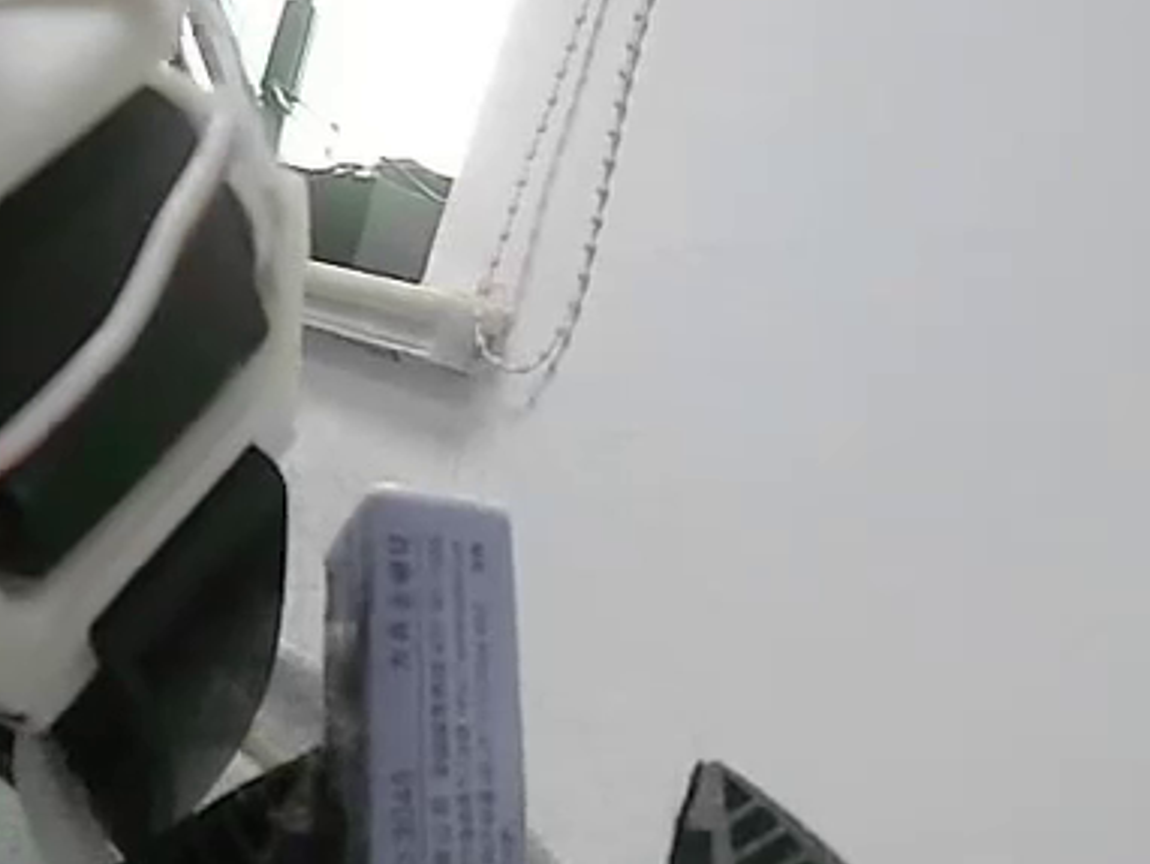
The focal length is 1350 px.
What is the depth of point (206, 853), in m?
0.113
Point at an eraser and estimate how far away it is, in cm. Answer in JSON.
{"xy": [428, 793], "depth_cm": 12.2}
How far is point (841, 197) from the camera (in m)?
0.507
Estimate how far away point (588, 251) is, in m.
0.588
